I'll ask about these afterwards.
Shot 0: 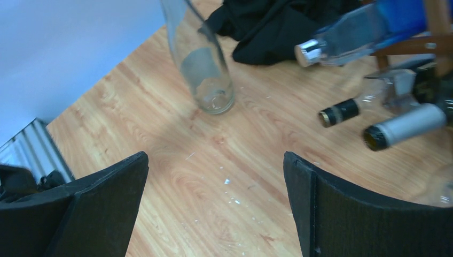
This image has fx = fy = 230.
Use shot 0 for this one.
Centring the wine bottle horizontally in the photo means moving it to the left.
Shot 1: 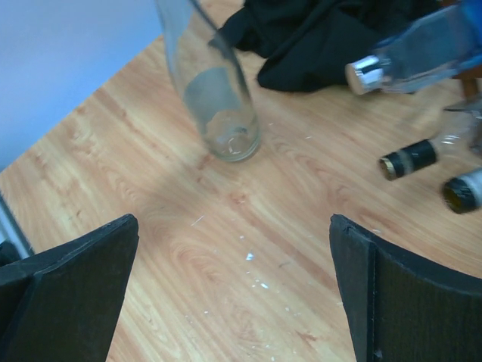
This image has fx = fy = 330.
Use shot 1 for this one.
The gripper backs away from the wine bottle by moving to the left.
